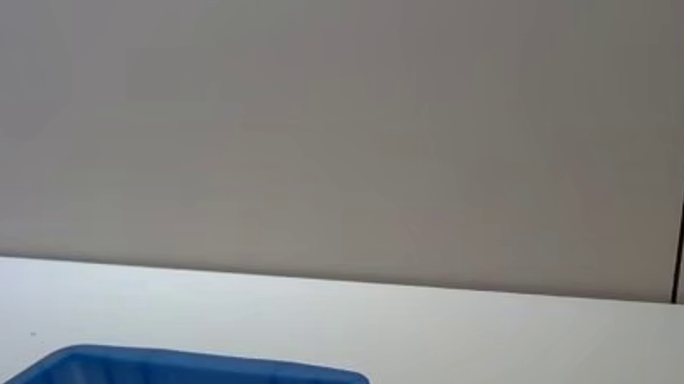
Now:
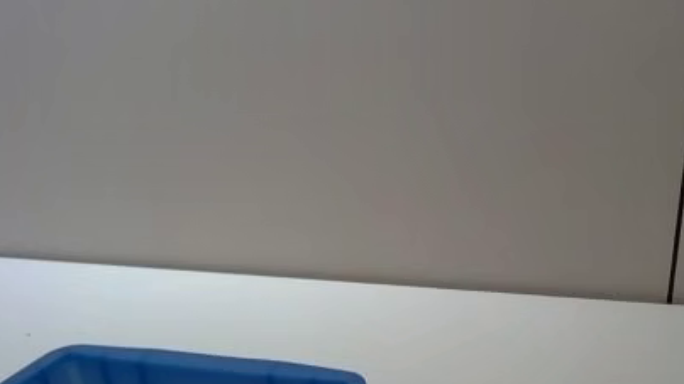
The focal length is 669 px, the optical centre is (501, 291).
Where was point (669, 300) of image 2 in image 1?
[673, 299]
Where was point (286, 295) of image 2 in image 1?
[290, 295]
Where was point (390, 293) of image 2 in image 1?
[393, 293]
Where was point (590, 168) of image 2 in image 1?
[594, 167]
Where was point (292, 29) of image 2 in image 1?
[295, 29]
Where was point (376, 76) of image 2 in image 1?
[380, 76]
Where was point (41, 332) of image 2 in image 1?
[45, 332]
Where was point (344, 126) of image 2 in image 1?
[348, 125]
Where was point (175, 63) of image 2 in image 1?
[179, 63]
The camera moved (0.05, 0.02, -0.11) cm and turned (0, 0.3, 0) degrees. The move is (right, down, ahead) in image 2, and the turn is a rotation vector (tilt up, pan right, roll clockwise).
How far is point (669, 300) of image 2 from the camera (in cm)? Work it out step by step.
In image 1: (673, 299)
Lens distortion: small
With the camera's turn undone = (673, 299) rotated by (0, -0.3, 0) degrees = (669, 299)
Disparity in y = 299 - 300 = -1 px, too small to triangulate
Depth ≈ 58.7 cm
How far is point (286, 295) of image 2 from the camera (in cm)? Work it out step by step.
In image 1: (290, 295)
Lens distortion: small
With the camera's turn undone = (290, 295) rotated by (0, -0.3, 0) degrees = (286, 295)
Disparity in x = 286 - 286 = 0 px, too small to triangulate
Depth ≈ 59.3 cm
